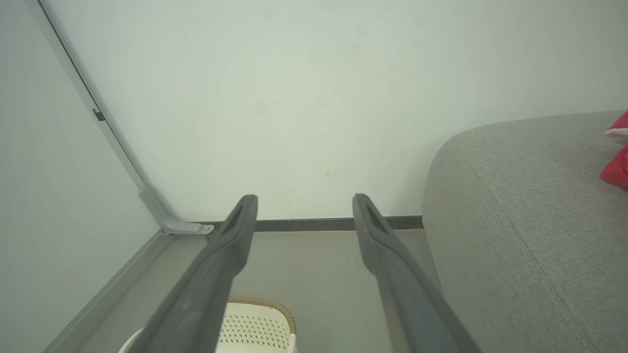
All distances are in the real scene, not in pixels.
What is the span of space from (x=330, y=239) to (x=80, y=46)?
87.2 centimetres

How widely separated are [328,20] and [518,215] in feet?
1.519

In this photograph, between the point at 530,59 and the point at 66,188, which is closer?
the point at 530,59

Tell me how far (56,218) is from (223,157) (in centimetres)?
44.1

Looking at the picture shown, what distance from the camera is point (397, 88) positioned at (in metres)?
0.505

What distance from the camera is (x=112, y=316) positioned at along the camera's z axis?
2.129ft

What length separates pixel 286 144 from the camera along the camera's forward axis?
63.3 centimetres

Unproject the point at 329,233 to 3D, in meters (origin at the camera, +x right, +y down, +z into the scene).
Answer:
(0.050, 0.132, 0.780)

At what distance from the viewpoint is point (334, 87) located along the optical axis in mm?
527

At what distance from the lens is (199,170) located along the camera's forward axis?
74.3cm

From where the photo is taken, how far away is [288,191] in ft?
2.379

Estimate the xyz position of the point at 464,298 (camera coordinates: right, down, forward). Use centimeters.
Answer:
(20.6, 14.4, 31.5)

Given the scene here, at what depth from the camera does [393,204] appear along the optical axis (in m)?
0.680

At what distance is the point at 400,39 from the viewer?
451mm

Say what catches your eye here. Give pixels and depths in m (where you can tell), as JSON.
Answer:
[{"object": "basket", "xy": [257, 328], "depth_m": 0.488}, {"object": "seat", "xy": [530, 220], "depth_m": 0.248}, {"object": "clothing", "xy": [618, 167]}]

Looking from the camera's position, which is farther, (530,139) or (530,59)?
(530,59)

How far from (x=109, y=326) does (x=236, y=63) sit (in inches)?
31.03

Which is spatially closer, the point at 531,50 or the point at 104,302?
the point at 531,50
